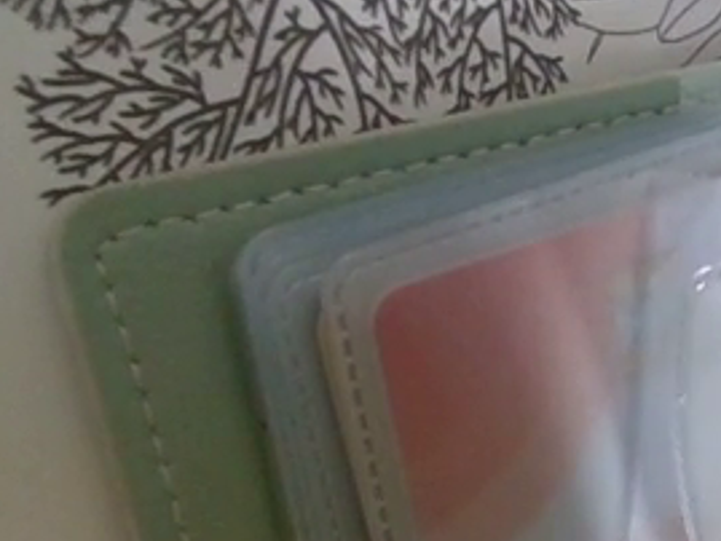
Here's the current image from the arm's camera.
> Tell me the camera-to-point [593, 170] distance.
The distance from the camera to point [593, 170] is 9.0 centimetres.
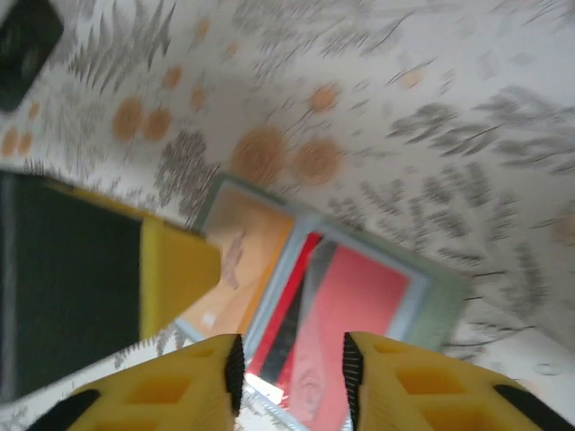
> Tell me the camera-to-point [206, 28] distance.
The distance from the camera to point [206, 28] is 26.5 centimetres.
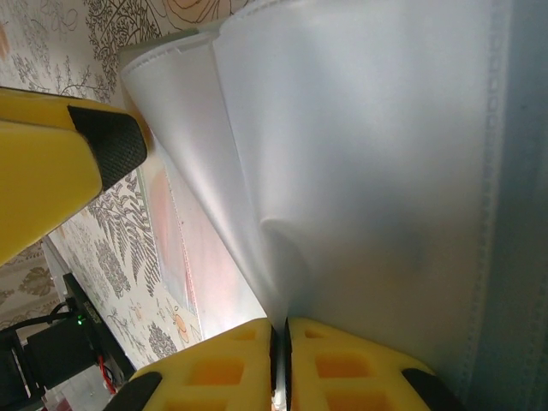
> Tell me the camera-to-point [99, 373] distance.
The distance from the camera to point [99, 373] is 43.6 centimetres.
